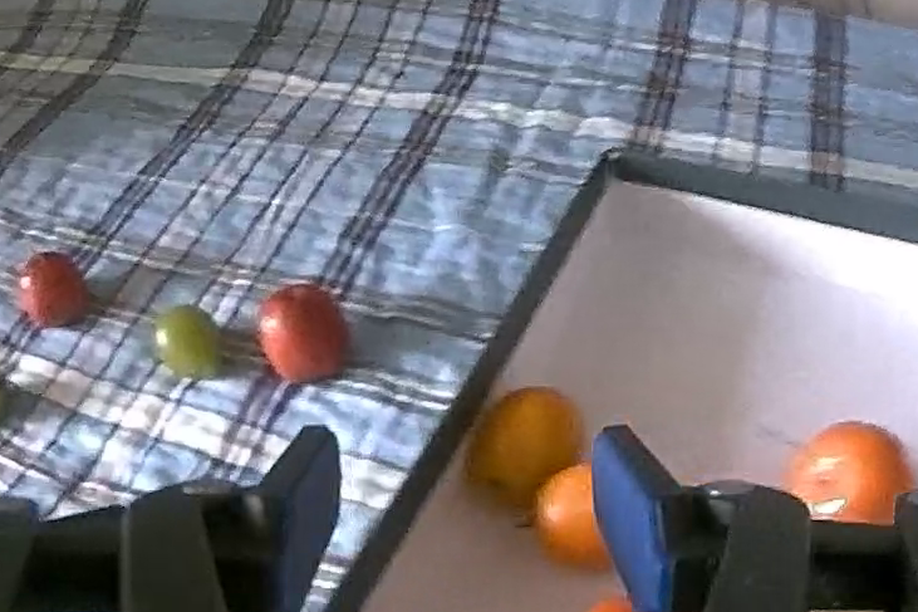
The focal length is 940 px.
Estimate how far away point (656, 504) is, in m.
0.097
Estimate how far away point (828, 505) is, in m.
0.240
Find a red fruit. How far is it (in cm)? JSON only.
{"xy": [49, 283], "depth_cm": 36.1}
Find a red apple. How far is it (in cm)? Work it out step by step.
Location: (300, 328)
Edges: (286, 287), (317, 380)
Span in pixels = sqrt((317 - 286)^2 + (380 - 287)^2) = 98 px
True span: about 3.5 cm
Depth = focal length * true span / span in pixels = 940 * 3.5 / 98 = 33.6 cm
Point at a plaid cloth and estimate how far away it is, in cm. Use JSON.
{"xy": [210, 125], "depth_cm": 48.0}
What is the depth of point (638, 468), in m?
0.110
